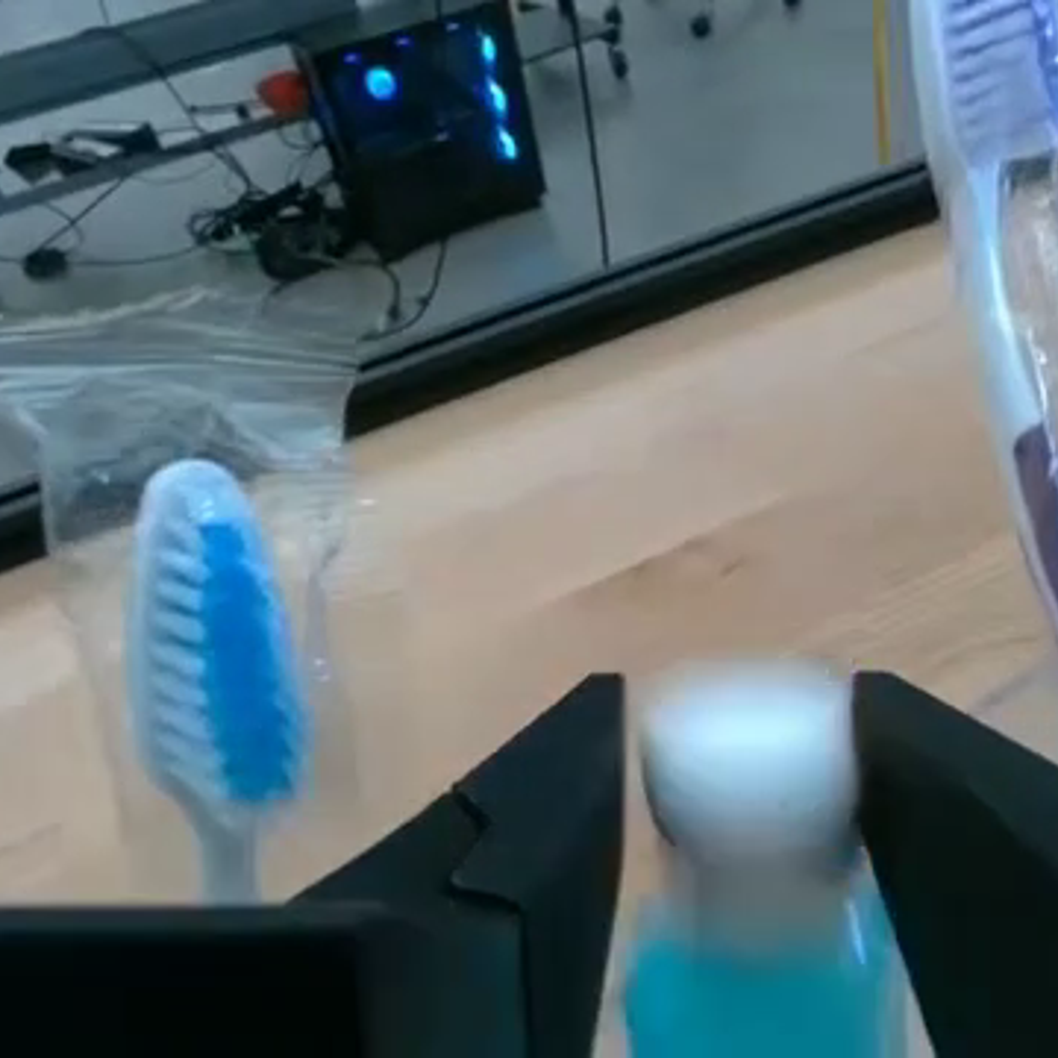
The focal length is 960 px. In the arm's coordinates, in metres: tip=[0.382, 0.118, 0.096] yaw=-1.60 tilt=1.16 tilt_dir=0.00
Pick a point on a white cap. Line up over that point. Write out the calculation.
White cap: pixel (745, 747)
Going straight down, the gripper lands at: (738, 1035)
Error right in the image ≈ 0.000 m
Error up in the image ≈ -0.013 m, after correcting for the viewing angle (in raw pixels, the point is above the landing spot)
Image right, in the arm's axes = (cos(yaw), sin(yaw)) = (cos(-1.60), sin(-1.60)) = (-0.029, -1.000)
Image up, in the arm's axes = (-sin(yaw), cos(yaw)) = (1.000, -0.029)
Move = error right × image right + error up × image up = 0.000 × (-0.029, -1.000) + (-0.013) × (1.000, -0.029) = (-0.013, 0.000) m
Goal = tip + move = (0.382, 0.118) + (-0.013, 0.000) = (0.369, 0.118) m
Distance to move = √((-0.013)² + 0.000²) = 0.013 m
Lined up already (within 0.02 m)? 0.013 < 0.02, so yes
